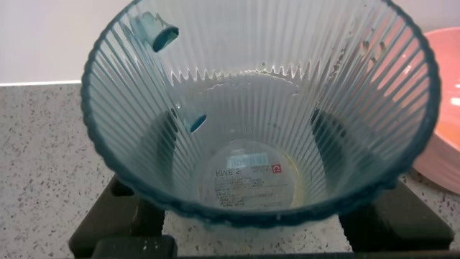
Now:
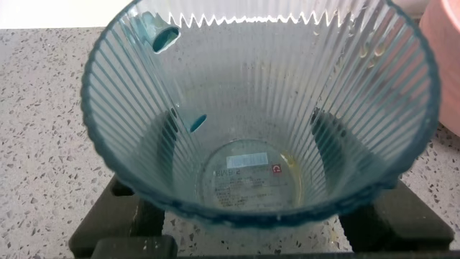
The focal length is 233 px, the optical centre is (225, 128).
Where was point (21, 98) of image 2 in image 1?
[70, 144]
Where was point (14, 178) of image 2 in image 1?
[70, 212]
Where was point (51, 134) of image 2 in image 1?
[96, 175]
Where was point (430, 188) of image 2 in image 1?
hidden
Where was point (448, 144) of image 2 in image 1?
[418, 180]
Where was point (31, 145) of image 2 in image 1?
[81, 184]
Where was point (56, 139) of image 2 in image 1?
[100, 179]
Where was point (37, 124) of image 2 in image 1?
[85, 166]
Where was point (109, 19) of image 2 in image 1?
hidden
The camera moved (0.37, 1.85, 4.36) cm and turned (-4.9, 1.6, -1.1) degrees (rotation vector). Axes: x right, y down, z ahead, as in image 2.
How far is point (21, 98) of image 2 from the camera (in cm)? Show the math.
Match in image 1: (70, 144)
Lens distortion: small
Without the rotation = (70, 144) rotated by (4.9, -1.6, 1.1) degrees = (61, 121)
Shift in x = 61 − 21 = 40 px
Pixels from centre = 61 − 225 = -164 px
Depth = (focal length × move right − pixels from centre × move ahead) ÷ shift = (233 × 0.37 − (-164) × 4.36) ÷ 40 = (86.21 − (-715.04)) ÷ 40 = 801.25 ÷ 40 = 20.0 cm
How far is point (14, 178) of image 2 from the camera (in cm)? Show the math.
Match in image 1: (70, 212)
Lens distortion: small
Without the rotation = (70, 212) rotated by (4.9, -1.6, 1.1) degrees = (63, 188)
Shift in x = 63 − 14 = 49 px
Pixels from centre = 63 − 225 = -162 px
Depth = (focal length × move right − pixels from centre × move ahead) ÷ shift = (233 × 0.37 − (-162) × 4.36) ÷ 49 = (86.21 − (-706.32)) ÷ 49 = 792.53 ÷ 49 = 16.2 cm
